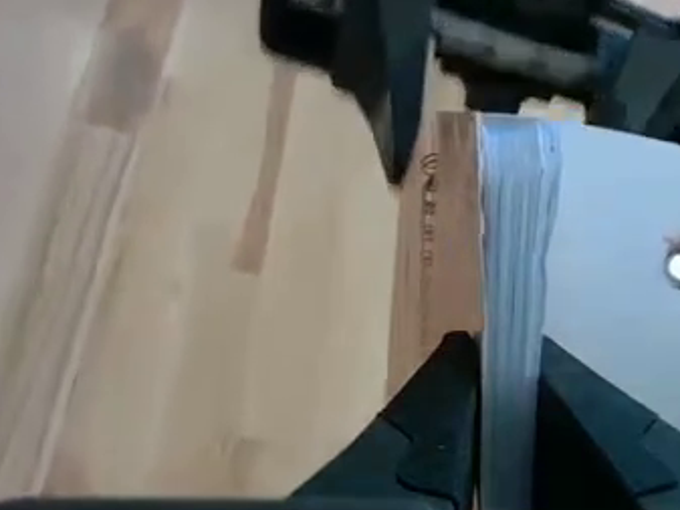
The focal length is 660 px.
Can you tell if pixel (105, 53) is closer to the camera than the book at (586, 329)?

No

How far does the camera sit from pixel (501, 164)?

9.0 centimetres

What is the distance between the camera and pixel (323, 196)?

48.4 centimetres

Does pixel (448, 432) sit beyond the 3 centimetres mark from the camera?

Yes

